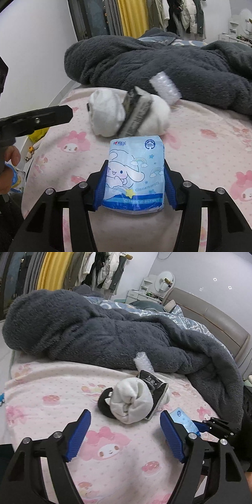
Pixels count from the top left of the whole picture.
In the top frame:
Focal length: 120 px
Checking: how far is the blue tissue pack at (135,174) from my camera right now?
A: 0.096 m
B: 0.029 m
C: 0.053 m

A

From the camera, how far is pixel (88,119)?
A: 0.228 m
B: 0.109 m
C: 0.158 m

A

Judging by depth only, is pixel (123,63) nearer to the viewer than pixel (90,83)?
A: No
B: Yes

B

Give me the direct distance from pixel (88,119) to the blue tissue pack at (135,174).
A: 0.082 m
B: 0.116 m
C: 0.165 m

C

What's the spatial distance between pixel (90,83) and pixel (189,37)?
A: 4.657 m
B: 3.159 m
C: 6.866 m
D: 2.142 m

D

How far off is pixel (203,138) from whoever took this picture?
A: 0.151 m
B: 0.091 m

A

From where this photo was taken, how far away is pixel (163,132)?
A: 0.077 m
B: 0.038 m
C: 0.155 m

C

